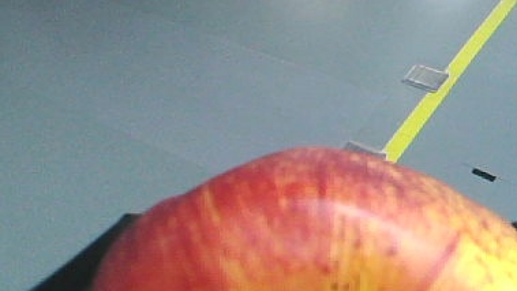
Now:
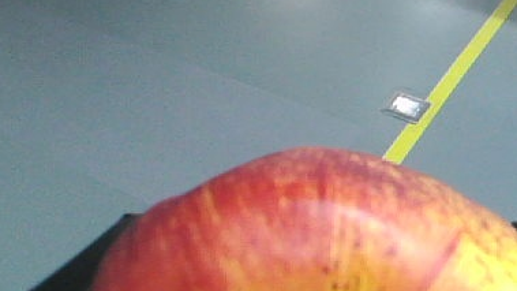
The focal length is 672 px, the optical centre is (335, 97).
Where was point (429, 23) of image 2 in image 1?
[445, 2]
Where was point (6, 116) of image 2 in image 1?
[48, 84]
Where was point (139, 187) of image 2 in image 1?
[177, 147]
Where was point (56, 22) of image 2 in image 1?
[90, 0]
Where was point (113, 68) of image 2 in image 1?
[147, 42]
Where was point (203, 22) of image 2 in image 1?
[230, 0]
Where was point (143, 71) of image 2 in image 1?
[175, 44]
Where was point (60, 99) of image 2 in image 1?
[98, 68]
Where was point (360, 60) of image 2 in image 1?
[380, 35]
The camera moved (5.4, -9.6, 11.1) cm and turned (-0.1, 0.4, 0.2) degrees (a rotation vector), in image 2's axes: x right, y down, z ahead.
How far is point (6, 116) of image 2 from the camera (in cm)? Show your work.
Match in image 1: (48, 84)
Lens distortion: small
Without the rotation = (48, 84) rotated by (0.1, -0.4, -0.2) degrees = (42, 84)
Shift in x = 42 − 6 = 36 px
Pixels from centre = 42 − 335 = -293 px
Depth = (focal length × move right − pixels from centre × move ahead) / shift = (672 × 5.4 − (-293) × 11.1) / 36 = (3628.8 − (-3252.3)) / 36 = 6881.1 / 36 = 191.1 cm
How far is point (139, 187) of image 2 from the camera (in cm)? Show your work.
Match in image 1: (177, 147)
Lens distortion: small
Without the rotation = (177, 147) rotated by (0.1, -0.4, -0.2) degrees = (172, 146)
Shift in y = 146 − 187 = -41 px
Pixels from centre = 146 − 97 = 49 px
Depth = (focal length × move down − pixels from centre × move ahead) / shift = (672 × (-9.6) − 49 × 11.1) / (-41) = (-6451.2 − 543.9) / (-41) = -6995.1 / (-41) = 170.6 cm
